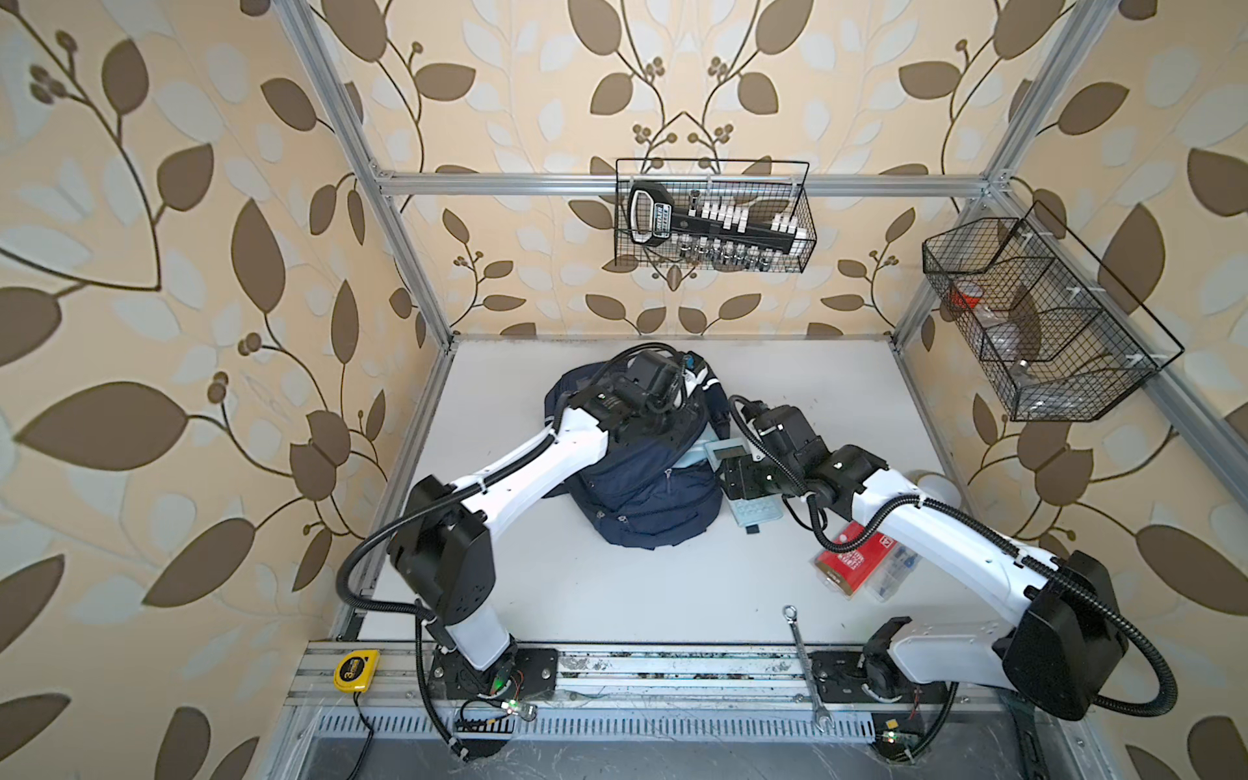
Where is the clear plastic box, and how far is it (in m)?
(891, 574), 0.844 m
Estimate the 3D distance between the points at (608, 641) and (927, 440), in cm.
78.0
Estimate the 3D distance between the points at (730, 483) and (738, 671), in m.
0.306
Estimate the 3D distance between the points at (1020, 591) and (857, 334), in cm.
92.5
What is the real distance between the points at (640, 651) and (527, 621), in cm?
23.4
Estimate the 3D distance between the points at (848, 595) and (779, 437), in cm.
39.8
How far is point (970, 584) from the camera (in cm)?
47.0
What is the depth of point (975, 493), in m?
0.997
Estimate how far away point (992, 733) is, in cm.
70.3
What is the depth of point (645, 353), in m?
0.636
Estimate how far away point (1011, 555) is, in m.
0.444
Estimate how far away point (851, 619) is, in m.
0.822
